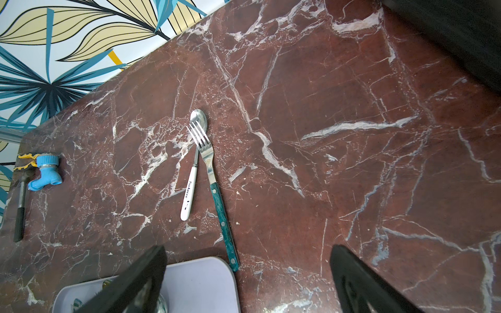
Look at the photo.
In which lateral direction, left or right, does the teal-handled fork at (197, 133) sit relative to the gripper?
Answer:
left
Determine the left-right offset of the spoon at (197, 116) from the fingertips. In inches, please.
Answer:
3.5 to the left
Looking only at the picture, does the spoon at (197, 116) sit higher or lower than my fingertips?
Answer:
higher
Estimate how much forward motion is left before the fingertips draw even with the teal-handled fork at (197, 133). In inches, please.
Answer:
8.7
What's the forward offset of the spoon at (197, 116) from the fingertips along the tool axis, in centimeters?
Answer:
23.9
